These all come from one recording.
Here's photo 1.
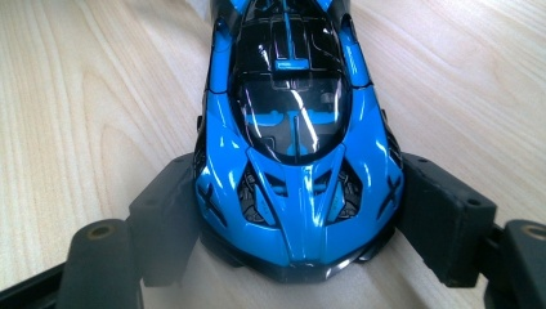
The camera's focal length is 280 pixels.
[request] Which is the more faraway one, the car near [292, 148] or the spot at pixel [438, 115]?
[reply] spot at pixel [438, 115]
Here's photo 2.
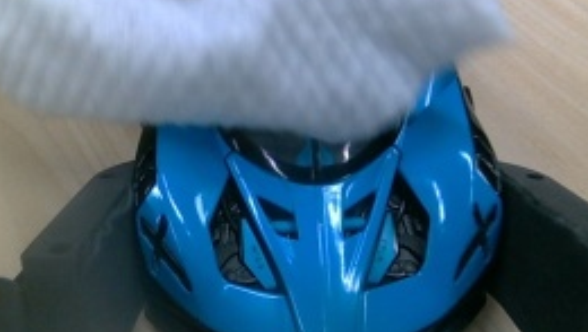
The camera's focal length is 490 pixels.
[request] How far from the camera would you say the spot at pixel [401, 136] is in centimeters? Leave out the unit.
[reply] 8.1
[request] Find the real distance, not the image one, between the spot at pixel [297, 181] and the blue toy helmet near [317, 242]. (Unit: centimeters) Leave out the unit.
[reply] 1.0
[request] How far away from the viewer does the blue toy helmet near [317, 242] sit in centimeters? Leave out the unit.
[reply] 7.5
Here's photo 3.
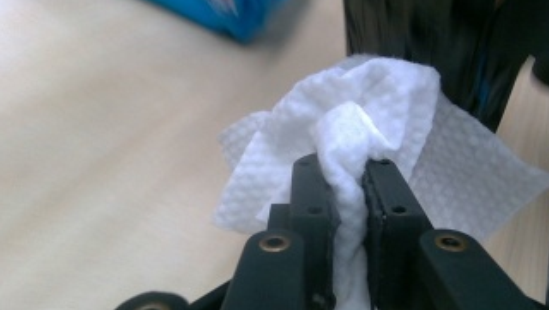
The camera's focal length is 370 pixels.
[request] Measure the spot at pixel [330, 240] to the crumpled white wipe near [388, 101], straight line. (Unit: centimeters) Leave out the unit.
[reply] 4.3
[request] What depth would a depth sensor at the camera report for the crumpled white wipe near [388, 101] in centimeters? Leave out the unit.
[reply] 10.0
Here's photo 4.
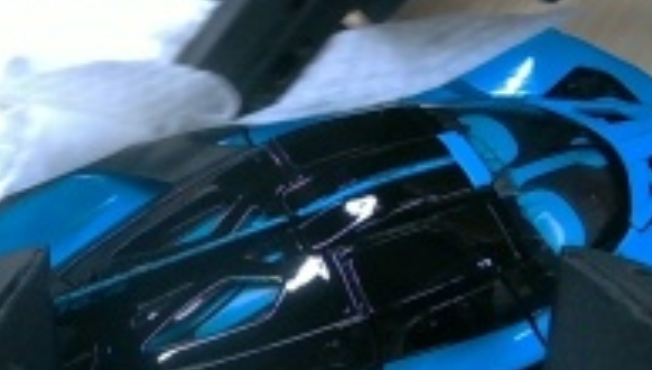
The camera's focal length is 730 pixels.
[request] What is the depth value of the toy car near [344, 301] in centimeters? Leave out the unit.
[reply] 9.7
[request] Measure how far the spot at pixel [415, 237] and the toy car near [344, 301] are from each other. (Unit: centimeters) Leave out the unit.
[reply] 1.5
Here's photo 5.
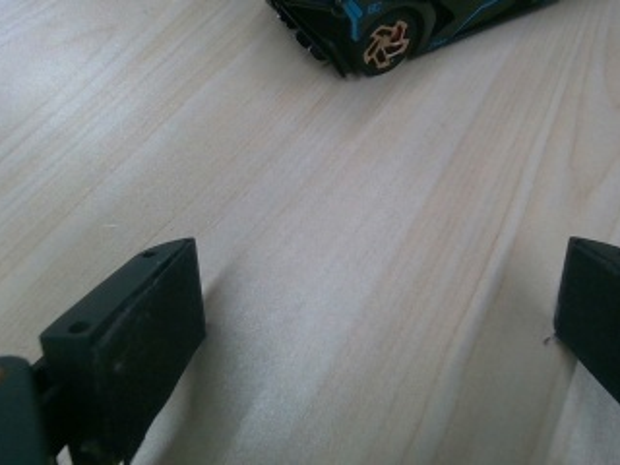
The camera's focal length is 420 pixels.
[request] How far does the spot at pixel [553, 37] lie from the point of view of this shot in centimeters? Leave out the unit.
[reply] 14.3
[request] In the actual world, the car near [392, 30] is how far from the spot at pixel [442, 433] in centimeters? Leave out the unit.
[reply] 10.9
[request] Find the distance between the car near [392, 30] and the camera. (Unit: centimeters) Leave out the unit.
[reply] 12.3
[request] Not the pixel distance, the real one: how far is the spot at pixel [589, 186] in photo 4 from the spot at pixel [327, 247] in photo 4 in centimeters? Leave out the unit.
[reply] 3.6
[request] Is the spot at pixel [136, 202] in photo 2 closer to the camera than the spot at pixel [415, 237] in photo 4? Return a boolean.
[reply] true
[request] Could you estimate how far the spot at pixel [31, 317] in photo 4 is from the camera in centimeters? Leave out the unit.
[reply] 7.7
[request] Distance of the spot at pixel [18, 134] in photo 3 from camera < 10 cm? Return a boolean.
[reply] false
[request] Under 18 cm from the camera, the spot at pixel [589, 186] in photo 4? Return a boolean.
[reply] true
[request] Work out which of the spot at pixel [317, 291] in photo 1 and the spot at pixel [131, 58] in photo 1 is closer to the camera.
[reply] spot at pixel [317, 291] in photo 1
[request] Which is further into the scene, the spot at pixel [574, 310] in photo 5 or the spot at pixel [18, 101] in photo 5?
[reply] spot at pixel [18, 101] in photo 5
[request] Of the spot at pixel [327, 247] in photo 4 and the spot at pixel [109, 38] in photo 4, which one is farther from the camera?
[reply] spot at pixel [109, 38] in photo 4
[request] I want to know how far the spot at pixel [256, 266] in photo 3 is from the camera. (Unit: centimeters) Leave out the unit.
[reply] 6.4
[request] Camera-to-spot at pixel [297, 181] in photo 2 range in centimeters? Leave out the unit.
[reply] 7.8
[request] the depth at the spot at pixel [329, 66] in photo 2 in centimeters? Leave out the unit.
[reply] 7.3
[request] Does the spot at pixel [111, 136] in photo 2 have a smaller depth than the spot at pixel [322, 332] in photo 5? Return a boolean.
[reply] false
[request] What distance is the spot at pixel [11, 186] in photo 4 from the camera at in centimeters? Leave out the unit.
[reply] 9.8
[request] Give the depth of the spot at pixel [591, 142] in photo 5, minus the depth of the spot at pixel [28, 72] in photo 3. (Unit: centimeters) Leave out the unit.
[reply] -6.5
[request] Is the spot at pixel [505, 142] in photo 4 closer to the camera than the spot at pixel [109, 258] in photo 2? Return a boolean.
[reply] false
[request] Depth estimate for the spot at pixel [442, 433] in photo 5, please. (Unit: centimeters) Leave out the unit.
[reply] 8.6
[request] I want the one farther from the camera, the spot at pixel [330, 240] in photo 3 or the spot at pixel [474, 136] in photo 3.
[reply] spot at pixel [474, 136] in photo 3
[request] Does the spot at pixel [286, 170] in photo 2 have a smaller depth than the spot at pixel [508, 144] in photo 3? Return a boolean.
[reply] true
